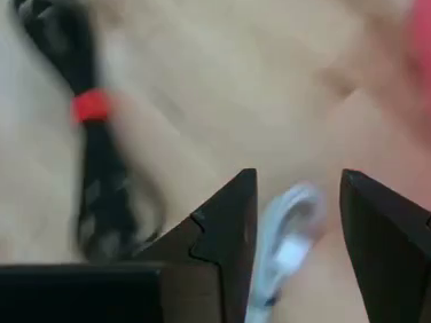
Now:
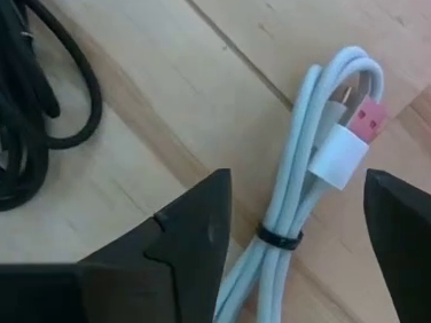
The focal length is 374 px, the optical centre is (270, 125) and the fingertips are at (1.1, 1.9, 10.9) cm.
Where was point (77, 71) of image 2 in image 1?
[151, 199]
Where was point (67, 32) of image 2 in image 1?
[146, 179]
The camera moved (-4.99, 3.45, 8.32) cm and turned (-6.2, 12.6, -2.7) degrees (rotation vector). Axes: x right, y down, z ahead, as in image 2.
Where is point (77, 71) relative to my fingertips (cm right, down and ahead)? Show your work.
Same point in image 1: (151, 199)
Lens distortion: small
Without the rotation = (151, 199) rotated by (6.2, -12.6, 2.7) degrees = (52, 155)
Parallax in y = 155 - 71 = 84 px
Pixels from centre = 155 - 125 = 30 px
Depth = (focal length * move down - pixels from centre * move ahead) / parallax = (374 * 3.45 - 30 * 8.32) / 84 = (1290.3 - 249.6) / 84 = 1040.7 / 84 = 12.4 cm
Right of the camera = (x - centre x) * depth / focal length = (77 - 270) * 12.4 / 374 = -6.4 cm
Down from the camera = (y - centre y) * depth / focal length = (71 - 125) * 12.4 / 374 = -1.8 cm
From the fingertips = (right, down, depth) - fingertips = (-6.4, -1.8, 12.4) - (1.1, 1.9, 10.9) = (-7.5, -3.7, 1.5) cm
Between the fingers? no
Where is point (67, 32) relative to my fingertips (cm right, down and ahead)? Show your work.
Same point in image 1: (146, 179)
Lens distortion: small
Without the rotation = (146, 179) rotated by (6.2, -12.6, 2.7) degrees = (46, 133)
Parallax in y = 133 - 32 = 101 px
Pixels from centre = 133 - 125 = 8 px
Depth = (focal length * move down - pixels from centre * move ahead) / parallax = (374 * 3.45 - 8 * 8.32) / 101 = (1290.3 - 66.56) / 101 = 1223.74 / 101 = 12.1 cm
Right of the camera = (x - centre x) * depth / focal length = (67 - 270) * 12.1 / 374 = -6.6 cm
Down from the camera = (y - centre y) * depth / focal length = (32 - 125) * 12.1 / 374 = -3.0 cm
From the fingertips = (right, down, depth) - fingertips = (-6.6, -3.0, 12.1) - (1.1, 1.9, 10.9) = (-7.7, -4.9, 1.2) cm
Between the fingers? no
